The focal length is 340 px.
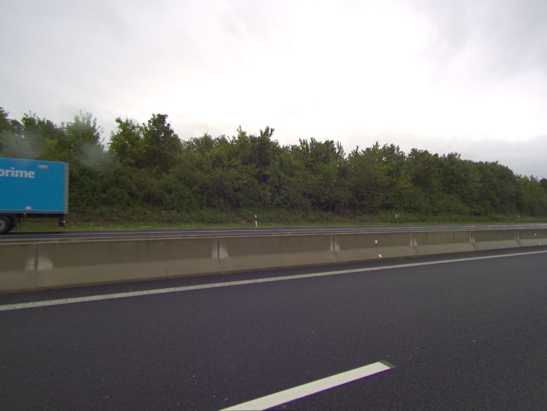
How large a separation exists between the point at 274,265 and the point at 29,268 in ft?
16.5

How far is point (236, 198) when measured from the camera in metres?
34.8

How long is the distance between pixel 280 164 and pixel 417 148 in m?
31.8

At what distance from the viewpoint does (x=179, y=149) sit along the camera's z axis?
42.5 m

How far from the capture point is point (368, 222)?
38.7 m

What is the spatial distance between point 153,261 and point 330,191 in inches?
1446

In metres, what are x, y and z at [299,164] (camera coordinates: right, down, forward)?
(3.55, -5.38, 46.45)

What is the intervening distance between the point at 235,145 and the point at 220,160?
91.2 inches

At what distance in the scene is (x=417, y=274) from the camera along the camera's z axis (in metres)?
7.88

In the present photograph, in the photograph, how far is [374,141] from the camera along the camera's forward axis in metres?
53.2

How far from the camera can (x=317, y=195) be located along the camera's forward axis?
42.0 meters

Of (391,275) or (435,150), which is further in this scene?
(435,150)

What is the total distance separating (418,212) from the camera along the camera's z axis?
53.2m

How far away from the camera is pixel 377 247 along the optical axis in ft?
34.6

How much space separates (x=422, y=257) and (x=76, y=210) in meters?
18.5

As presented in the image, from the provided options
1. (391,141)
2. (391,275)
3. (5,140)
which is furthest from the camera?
(391,141)

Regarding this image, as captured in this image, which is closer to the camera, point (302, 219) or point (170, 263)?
point (170, 263)

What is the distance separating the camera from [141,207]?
29.1 m

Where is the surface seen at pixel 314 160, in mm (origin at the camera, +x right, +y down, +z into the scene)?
(5496, -5808, 45661)

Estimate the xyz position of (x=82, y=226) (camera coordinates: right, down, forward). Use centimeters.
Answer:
(-1328, 141, 2291)

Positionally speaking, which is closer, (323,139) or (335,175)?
(335,175)

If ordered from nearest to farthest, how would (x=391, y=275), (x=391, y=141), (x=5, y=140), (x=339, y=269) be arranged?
(x=391, y=275) → (x=339, y=269) → (x=5, y=140) → (x=391, y=141)

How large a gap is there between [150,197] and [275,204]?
13.8 m
